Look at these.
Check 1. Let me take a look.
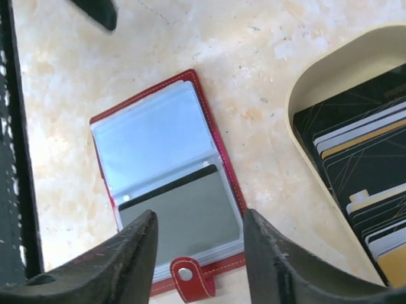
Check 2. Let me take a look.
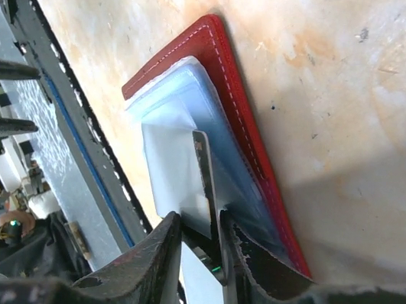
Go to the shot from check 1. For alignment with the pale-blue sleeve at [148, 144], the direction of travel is left.
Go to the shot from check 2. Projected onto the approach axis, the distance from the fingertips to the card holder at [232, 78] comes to 1.3 cm.
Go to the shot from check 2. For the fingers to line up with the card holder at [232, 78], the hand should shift 1.2 cm to the right.
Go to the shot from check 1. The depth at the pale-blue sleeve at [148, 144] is 26.3 cm.
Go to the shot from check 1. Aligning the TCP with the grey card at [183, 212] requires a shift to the left.
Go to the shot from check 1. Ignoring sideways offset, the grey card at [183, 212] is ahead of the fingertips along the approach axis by 5.5 cm.
